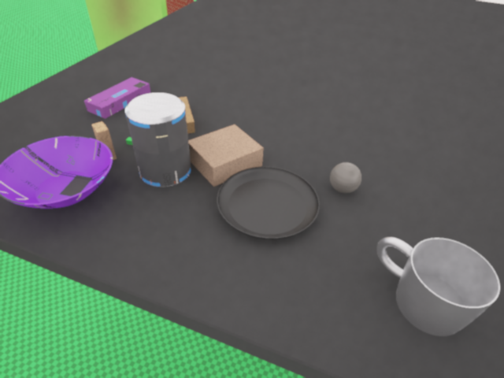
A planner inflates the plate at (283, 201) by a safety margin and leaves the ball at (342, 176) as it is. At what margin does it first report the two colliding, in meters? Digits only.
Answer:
0.027
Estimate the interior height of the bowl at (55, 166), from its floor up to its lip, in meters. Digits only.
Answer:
0.037
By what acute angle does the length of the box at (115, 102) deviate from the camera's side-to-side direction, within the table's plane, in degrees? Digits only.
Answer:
59
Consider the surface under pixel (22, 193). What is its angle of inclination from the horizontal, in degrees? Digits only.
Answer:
45
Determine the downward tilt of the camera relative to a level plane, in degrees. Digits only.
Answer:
42
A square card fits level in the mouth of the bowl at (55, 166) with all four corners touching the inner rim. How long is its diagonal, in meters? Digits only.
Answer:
0.135
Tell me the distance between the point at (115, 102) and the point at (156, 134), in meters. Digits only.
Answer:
0.245
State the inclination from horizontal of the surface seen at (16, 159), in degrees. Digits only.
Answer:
58
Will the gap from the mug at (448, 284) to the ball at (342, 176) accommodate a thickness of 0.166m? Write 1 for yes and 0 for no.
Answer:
0
